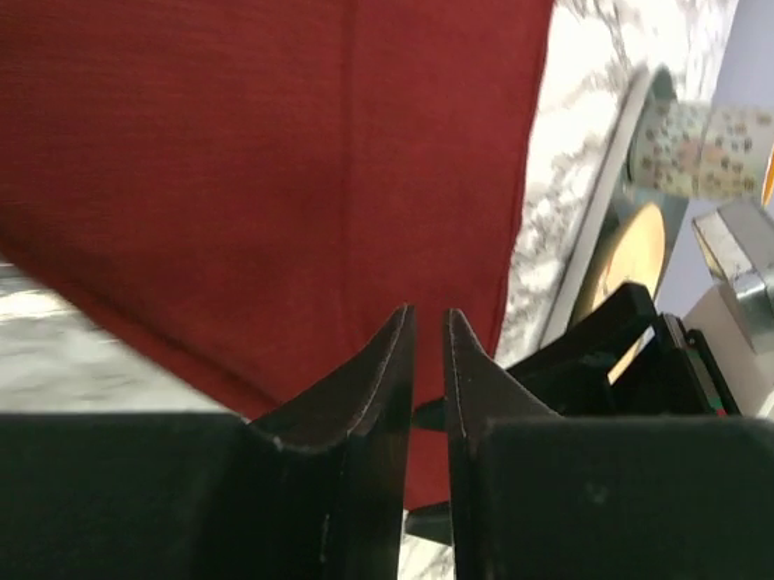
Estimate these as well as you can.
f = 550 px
Distance from the claw tips to the mug is estimated at 41.0cm.
